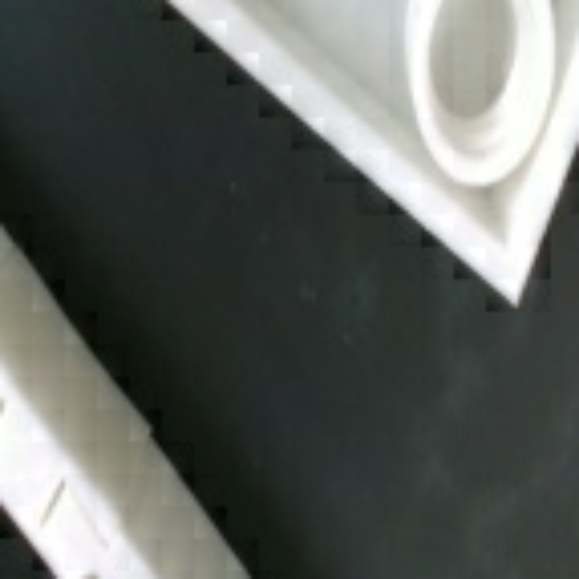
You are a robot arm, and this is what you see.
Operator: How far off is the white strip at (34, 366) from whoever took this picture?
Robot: approximately 186 mm
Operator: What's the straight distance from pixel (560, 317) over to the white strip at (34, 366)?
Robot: approximately 153 mm
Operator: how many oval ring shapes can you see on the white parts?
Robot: just one
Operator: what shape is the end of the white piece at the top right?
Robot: it comes to a sharp point, like the corner of a triangle.
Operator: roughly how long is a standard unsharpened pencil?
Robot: about 19 cm
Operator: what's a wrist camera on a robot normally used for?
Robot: it lets the robot see what its gripper is reaching for.
